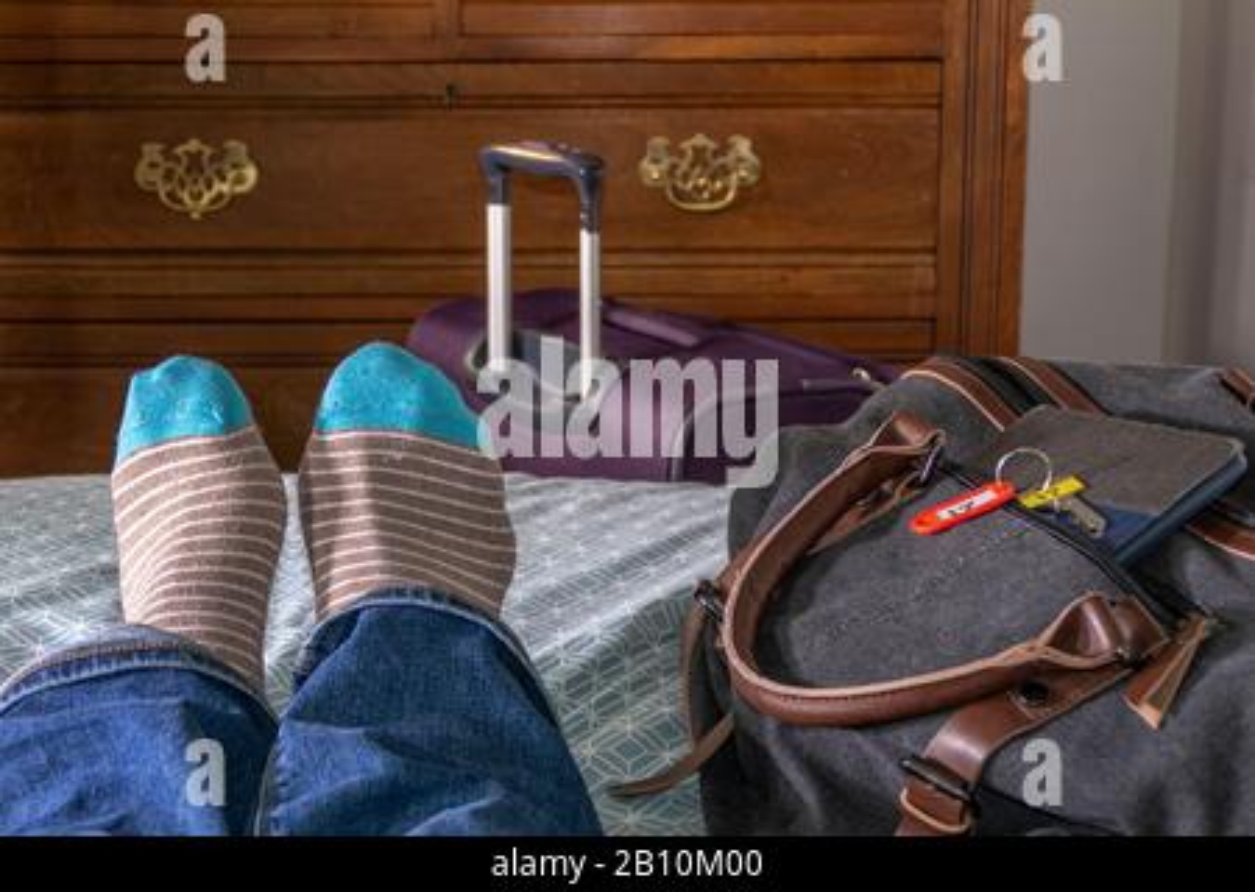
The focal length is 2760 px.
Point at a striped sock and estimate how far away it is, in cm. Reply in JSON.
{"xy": [196, 514], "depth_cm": 174.2}
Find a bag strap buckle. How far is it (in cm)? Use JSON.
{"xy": [938, 787], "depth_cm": 142.2}
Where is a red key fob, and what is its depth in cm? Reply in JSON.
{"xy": [963, 508], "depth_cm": 157.2}
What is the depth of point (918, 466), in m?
1.62
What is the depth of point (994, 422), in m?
1.70
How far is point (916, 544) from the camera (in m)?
1.57
